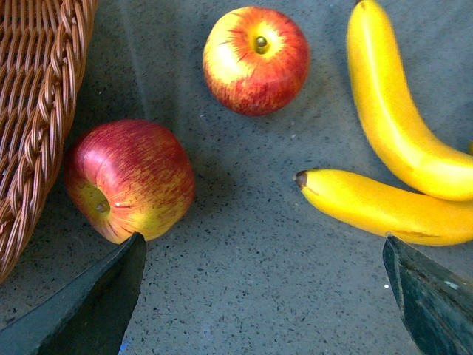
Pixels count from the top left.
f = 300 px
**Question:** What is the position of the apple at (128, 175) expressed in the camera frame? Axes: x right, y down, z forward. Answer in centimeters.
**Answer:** [-5.3, -0.3, 14.5]

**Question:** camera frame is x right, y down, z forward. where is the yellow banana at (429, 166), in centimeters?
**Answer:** [14.2, -1.1, 21.4]

